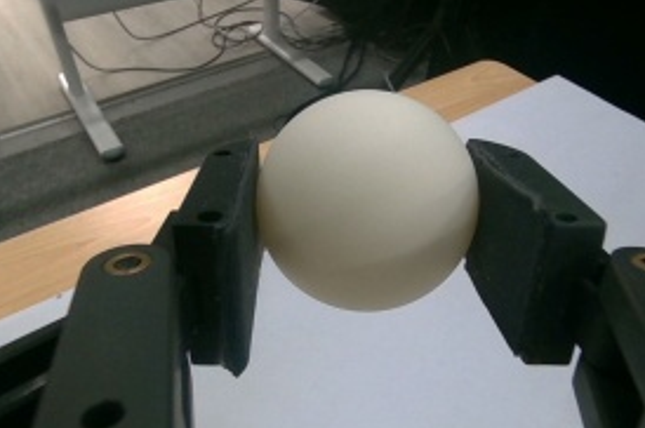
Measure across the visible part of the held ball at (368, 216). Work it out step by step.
Actual span ~ 4.6 cm
Edges: (368, 90), (368, 311)
Span in pixels = 311 - 90 = 221 px
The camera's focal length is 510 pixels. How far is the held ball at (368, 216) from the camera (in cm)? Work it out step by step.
Depth = focal length * actual span / span in pixels = 510 * 4.6 / 221 = 10.6 cm
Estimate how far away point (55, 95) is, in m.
1.789
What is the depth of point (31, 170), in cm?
149.9
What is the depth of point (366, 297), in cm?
10.2
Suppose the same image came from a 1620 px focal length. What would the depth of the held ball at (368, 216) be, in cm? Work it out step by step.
Depth = focal length * actual span / span in pixels = 1620 * 4.6 / 221 = 33.7 cm
